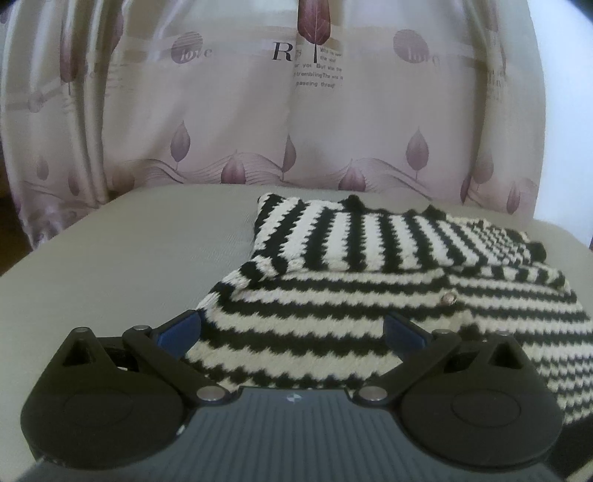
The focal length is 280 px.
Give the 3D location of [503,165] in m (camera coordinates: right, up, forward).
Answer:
(0.460, 0.183, 0.466)

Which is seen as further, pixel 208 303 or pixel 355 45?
pixel 355 45

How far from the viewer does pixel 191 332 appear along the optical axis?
121 millimetres

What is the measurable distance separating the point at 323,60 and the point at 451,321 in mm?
441

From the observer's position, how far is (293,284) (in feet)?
0.871

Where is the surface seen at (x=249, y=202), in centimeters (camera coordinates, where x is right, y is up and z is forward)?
(-8.1, 7.9, 46.9)

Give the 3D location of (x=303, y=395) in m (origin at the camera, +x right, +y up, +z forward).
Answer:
(0.002, -0.036, 0.060)

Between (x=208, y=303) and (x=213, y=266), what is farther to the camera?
(x=213, y=266)

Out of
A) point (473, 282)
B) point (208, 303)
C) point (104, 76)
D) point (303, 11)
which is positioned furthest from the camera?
point (104, 76)

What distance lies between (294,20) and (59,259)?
0.580 meters

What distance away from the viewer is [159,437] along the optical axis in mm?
42

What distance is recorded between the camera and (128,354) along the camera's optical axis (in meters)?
0.079

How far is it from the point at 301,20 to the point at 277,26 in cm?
8.7

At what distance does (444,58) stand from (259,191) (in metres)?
0.478

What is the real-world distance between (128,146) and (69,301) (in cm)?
42.0

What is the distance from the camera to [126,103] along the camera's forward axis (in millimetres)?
448

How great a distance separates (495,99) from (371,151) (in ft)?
0.973

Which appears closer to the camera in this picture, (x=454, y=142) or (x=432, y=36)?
(x=432, y=36)

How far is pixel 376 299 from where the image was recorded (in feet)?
0.804

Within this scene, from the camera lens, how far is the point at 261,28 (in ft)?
1.345

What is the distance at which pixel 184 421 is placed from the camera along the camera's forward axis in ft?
0.157

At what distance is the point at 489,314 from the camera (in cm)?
22.0

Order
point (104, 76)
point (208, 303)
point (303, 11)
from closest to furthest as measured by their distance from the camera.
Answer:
point (208, 303) → point (303, 11) → point (104, 76)
